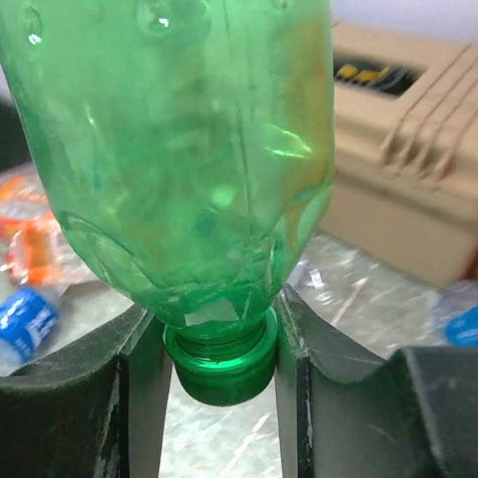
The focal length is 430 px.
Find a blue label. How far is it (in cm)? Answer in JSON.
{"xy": [22, 321], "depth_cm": 49.8}
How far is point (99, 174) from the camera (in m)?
0.075
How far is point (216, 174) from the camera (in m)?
0.076
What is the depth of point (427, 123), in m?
0.407
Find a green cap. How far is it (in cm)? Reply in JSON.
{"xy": [221, 380], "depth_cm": 10.8}
